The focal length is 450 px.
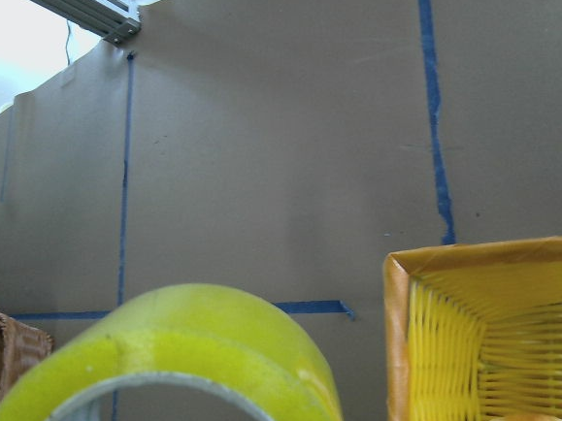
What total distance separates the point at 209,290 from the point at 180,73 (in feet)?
1.495

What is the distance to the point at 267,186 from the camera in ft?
1.397

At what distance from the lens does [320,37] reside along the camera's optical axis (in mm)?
415

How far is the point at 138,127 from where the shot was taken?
0.581 metres

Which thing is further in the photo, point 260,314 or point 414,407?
point 414,407

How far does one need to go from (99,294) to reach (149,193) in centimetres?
15.0

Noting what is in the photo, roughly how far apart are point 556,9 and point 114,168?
51.4 centimetres

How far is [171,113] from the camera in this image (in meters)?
0.541

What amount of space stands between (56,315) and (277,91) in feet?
1.479

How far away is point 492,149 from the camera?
0.304 metres

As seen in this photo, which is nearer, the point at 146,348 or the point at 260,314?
the point at 146,348

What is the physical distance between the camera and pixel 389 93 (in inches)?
14.18

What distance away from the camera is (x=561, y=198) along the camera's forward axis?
27.4 centimetres

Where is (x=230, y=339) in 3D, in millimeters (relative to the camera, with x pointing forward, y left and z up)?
(114, 13, -33)

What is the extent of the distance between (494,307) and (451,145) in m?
0.119

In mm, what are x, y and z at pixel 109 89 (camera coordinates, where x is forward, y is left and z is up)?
(645, 246, 173)

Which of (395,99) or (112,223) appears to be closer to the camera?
(395,99)

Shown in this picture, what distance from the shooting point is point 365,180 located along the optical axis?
14.21 inches

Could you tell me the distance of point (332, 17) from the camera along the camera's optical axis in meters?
0.411

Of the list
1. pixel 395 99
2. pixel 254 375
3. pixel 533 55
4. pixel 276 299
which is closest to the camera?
pixel 254 375

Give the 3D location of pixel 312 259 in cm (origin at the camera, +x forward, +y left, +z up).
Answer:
(38.0, -2.6, -4.2)

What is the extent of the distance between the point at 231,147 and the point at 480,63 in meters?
0.246

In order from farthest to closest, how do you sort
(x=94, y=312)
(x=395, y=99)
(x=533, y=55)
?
1. (x=94, y=312)
2. (x=395, y=99)
3. (x=533, y=55)
